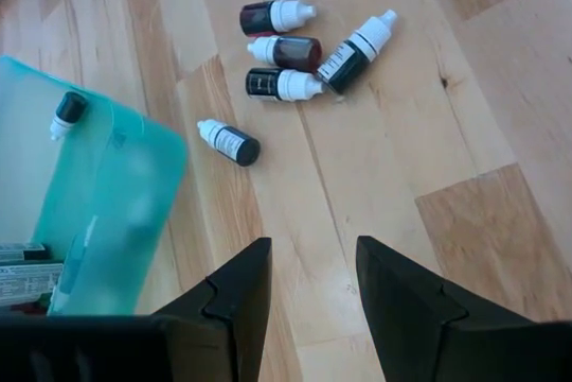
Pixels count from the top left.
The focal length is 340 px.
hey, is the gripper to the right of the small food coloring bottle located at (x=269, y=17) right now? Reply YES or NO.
YES.
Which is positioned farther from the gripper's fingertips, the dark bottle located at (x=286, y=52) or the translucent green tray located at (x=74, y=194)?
The translucent green tray.
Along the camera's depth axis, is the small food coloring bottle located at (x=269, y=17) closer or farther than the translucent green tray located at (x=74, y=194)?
Closer.
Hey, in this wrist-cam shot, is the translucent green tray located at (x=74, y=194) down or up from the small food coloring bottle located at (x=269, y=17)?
Down.
